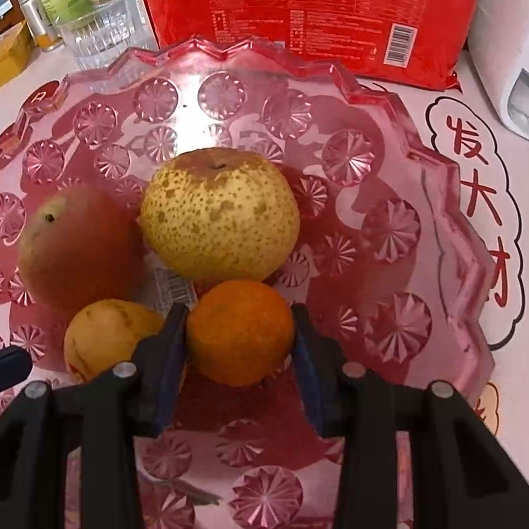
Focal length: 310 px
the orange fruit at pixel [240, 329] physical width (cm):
4
